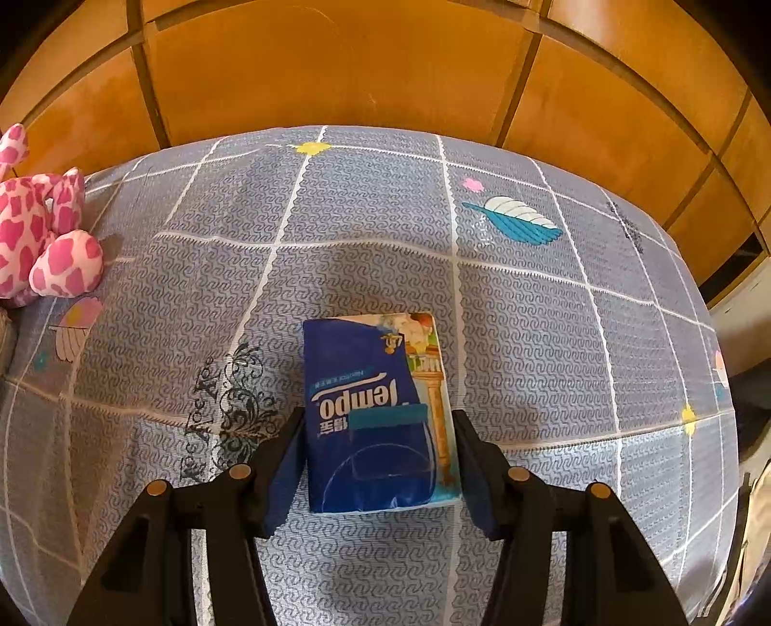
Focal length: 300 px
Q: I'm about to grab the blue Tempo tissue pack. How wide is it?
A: 5.1cm.
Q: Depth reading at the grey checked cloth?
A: 14.8cm.
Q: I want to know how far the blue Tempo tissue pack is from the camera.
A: 9.6cm.
